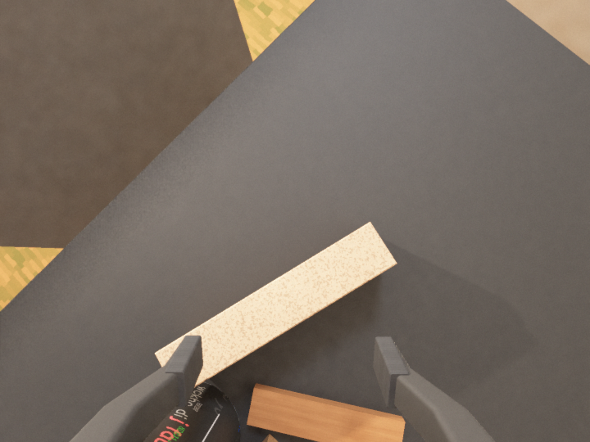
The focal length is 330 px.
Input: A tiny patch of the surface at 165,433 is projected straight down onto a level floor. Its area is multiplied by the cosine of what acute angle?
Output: About 90 degrees.
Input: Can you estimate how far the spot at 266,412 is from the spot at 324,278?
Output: About 0.11 m.
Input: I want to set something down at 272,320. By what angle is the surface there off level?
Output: About 0 degrees.
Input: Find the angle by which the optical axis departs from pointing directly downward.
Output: About 7 degrees.
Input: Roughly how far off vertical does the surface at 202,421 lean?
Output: About 0 degrees.
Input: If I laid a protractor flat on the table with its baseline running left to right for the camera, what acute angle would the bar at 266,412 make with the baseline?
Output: About 11 degrees.
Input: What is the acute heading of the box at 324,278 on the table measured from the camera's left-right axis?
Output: About 31 degrees.
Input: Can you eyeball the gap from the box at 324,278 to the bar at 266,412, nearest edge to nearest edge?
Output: About 0.03 m.
